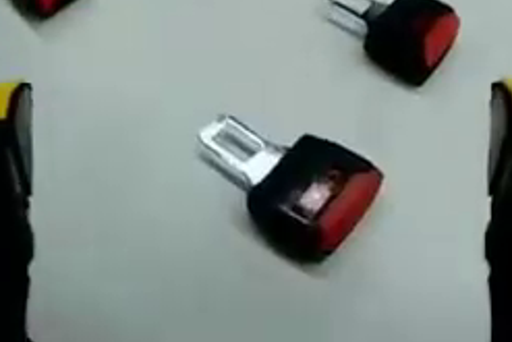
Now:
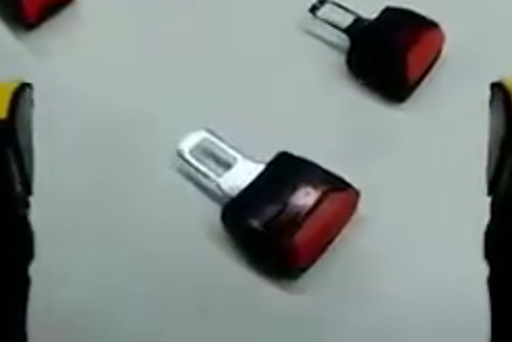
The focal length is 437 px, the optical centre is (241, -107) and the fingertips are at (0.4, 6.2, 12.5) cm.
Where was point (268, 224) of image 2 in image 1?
[295, 207]
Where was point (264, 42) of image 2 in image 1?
[280, 29]
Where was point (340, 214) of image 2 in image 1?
[365, 195]
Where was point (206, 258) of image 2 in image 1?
[229, 244]
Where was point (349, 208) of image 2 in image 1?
[373, 189]
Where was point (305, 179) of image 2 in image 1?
[330, 162]
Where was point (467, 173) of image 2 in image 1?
[473, 167]
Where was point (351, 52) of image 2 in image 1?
[368, 38]
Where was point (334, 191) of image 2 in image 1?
[359, 173]
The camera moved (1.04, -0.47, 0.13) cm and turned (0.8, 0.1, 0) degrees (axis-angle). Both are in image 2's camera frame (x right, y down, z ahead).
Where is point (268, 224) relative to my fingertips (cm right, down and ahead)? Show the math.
Match in image 1: (295, 207)
Lens distortion: too large to triangulate
Depth by eye ≈ 14.0 cm
Right of the camera ≈ 1.1 cm
Down from the camera ≈ 13.4 cm
From the fingertips = (right, down, depth) − fingertips = (1.1, 13.4, 14.0) − (0.4, 6.2, 12.5) = (0.7, 7.2, 1.5) cm
Is that point where the fingertips would close? no
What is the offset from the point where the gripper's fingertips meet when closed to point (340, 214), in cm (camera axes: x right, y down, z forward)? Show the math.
Match in image 1: (365, 195)
Lens distortion: too large to triangulate
Depth by eye ≈ 14.5 cm
Right of the camera ≈ 4.2 cm
Down from the camera ≈ 13.6 cm
From the fingertips = (right, down, depth) − fingertips = (4.2, 13.6, 14.5) − (0.4, 6.2, 12.5) = (3.8, 7.4, 2.0) cm
Is that point where the fingertips would close? no
